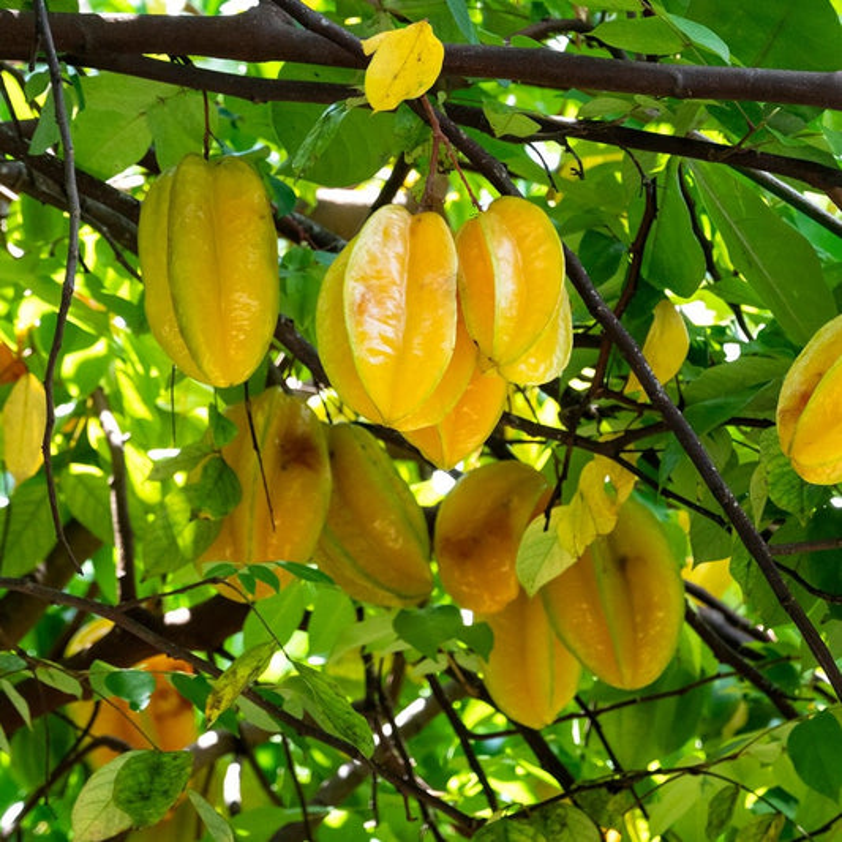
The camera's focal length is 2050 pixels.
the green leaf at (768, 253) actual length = 9.3 centimetres
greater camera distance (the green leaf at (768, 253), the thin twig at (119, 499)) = the thin twig
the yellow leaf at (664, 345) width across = 2.1 centimetres
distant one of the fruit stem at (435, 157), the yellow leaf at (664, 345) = the yellow leaf
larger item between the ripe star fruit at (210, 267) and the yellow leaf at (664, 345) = the ripe star fruit
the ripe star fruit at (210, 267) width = 6.0 centimetres
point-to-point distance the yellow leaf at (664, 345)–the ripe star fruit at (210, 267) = 22.8 centimetres
